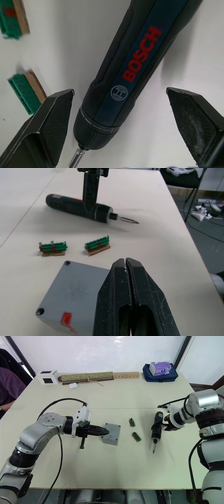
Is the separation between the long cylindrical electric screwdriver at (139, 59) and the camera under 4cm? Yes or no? No
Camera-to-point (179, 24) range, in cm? 7.6cm
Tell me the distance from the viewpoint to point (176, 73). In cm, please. 10.8cm
